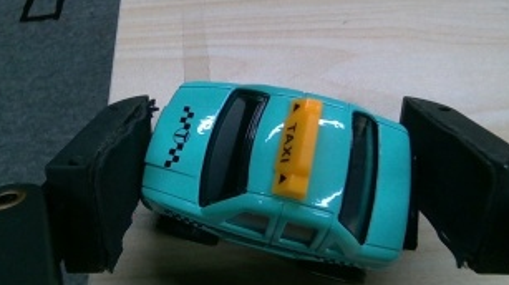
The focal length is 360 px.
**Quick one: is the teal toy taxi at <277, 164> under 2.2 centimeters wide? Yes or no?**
No

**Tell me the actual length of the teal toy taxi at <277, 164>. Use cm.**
5.6 centimeters

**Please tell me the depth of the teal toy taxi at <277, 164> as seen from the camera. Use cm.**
7.0 centimeters

